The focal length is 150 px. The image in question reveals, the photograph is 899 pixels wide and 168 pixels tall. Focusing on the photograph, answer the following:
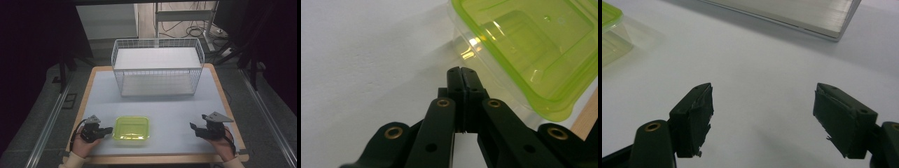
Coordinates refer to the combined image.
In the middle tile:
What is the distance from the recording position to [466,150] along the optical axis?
114 mm

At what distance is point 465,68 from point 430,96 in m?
0.038

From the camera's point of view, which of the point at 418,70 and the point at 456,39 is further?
the point at 456,39

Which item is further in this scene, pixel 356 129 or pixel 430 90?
pixel 430 90

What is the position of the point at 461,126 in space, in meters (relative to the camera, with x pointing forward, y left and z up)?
(0.083, -0.007, -0.023)

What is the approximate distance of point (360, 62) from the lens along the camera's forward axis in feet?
0.392

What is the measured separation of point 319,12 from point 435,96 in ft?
0.393

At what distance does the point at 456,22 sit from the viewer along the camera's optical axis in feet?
0.510

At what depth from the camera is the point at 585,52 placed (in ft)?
0.633

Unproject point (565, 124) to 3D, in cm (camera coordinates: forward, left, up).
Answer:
(14.4, -11.0, -3.9)

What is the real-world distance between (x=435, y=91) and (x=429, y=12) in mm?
87

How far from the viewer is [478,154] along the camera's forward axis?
0.115 meters

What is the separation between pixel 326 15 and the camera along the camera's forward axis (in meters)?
0.128

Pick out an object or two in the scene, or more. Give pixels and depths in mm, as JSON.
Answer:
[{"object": "container", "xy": [538, 52], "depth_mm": 173}]

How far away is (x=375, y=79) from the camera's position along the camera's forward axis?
0.117 metres

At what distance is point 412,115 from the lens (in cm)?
11.4

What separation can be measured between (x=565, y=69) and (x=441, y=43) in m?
0.147

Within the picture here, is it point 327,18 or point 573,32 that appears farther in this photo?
point 573,32
